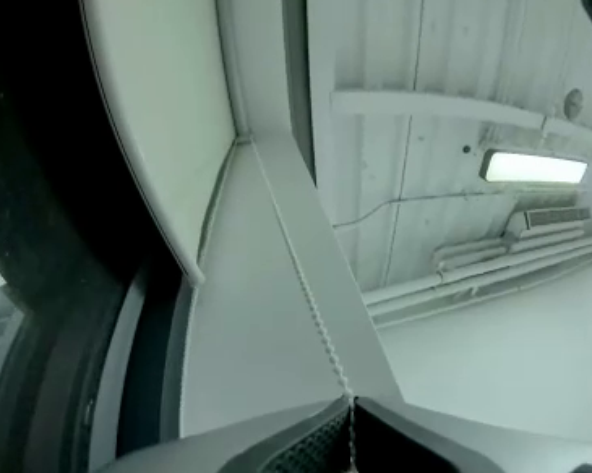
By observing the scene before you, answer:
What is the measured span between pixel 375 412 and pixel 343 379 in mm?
156

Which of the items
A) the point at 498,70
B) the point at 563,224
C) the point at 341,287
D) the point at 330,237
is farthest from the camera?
the point at 563,224

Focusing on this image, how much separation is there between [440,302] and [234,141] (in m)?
1.907

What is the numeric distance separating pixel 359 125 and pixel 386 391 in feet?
4.242

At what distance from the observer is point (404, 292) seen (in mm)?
1567

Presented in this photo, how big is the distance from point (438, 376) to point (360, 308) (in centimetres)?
181.2

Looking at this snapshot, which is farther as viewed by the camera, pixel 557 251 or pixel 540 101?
pixel 557 251

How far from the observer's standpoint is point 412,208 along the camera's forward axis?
157.0 cm

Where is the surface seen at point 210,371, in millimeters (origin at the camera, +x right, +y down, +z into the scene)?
(-97, 139, 237)

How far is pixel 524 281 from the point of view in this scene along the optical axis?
1.724 metres

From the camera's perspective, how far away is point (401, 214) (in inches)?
62.75

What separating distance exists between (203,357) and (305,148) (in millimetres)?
1107

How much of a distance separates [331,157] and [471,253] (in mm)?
1449

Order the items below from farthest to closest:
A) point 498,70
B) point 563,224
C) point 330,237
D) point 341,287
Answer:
point 563,224 → point 498,70 → point 330,237 → point 341,287

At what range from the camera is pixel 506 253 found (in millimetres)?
1612

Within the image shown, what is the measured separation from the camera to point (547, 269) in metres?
1.756

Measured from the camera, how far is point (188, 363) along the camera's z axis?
0.805 feet

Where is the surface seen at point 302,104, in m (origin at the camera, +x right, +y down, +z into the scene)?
(0.011, -0.588, 1.066)

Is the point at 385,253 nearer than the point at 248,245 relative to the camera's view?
No

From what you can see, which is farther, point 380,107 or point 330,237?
point 380,107

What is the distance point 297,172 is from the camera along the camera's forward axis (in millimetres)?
621

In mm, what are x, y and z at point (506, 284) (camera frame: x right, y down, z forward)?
(1976, 392, 1745)

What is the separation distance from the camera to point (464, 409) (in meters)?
1.216
